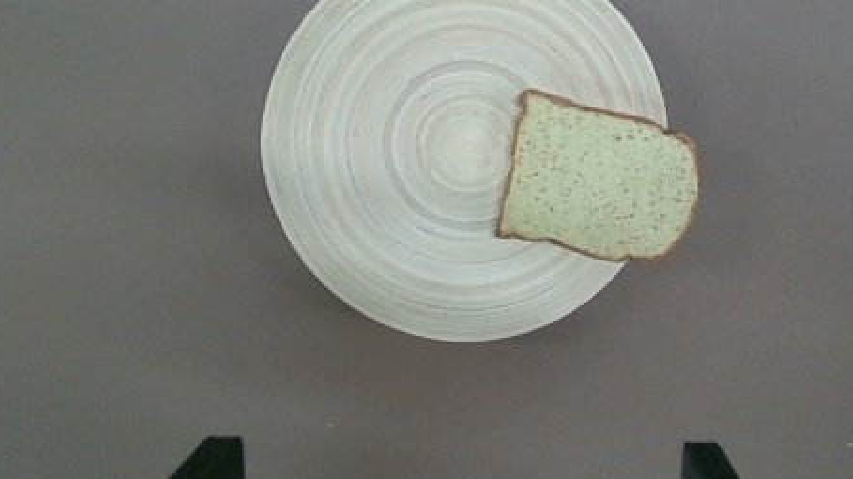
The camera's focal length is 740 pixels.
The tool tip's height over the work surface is 42.9 centimetres.
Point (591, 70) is 2.3 centimetres above the work surface.
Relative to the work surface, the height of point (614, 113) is 3.8 centimetres.
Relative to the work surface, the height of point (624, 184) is 5.0 centimetres.
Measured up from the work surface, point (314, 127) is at 2.3 centimetres.
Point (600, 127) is 4.3 centimetres above the work surface.
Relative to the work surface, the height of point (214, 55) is 0.0 centimetres.
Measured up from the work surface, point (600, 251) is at 4.9 centimetres.
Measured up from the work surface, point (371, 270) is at 2.4 centimetres.
